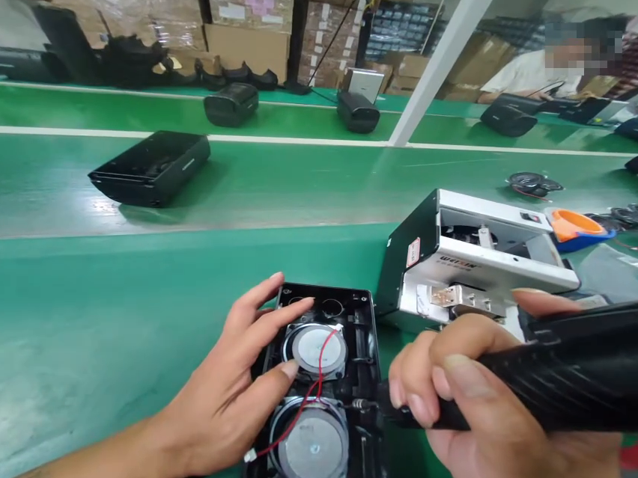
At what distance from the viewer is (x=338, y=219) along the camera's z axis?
1.398ft

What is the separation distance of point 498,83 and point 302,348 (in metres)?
2.152

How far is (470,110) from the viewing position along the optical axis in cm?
169.8

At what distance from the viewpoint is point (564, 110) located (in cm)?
137.2

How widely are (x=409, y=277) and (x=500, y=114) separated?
3.779ft

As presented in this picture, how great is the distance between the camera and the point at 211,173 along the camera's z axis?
47.1 centimetres

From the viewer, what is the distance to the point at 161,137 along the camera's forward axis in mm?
443

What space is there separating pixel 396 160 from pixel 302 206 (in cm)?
37.9

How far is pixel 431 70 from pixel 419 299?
0.671 m

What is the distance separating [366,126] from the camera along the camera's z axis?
2.412ft

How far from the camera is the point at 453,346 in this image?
12.5cm

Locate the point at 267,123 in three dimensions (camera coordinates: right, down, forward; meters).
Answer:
(-0.178, -0.528, 0.784)

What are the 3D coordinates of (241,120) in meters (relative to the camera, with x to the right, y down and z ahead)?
(-0.217, -0.437, 0.631)

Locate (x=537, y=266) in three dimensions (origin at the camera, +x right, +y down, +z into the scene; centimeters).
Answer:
(18.9, 3.1, 21.5)

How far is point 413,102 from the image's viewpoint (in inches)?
23.64

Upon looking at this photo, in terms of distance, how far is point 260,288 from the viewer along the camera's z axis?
0.227 meters
